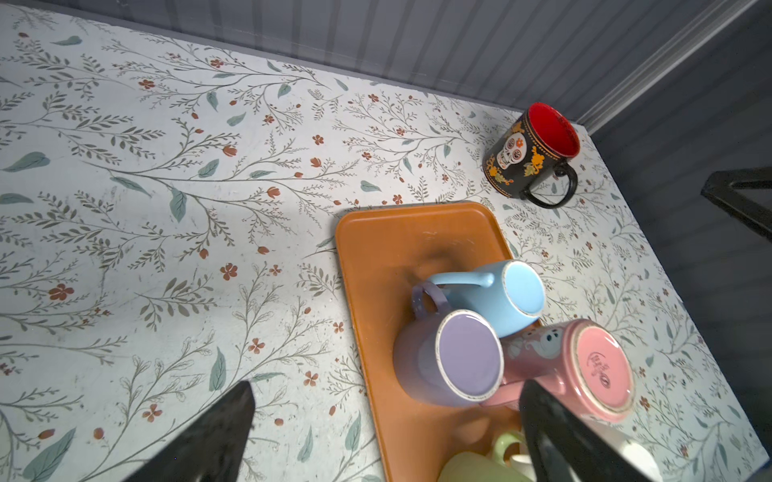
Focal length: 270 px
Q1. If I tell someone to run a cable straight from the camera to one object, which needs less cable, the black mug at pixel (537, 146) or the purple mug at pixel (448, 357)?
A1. The purple mug.

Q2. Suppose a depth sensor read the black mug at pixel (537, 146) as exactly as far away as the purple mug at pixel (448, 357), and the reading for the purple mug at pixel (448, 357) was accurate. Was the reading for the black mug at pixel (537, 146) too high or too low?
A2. Too low.

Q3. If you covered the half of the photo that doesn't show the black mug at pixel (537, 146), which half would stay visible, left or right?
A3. Right.

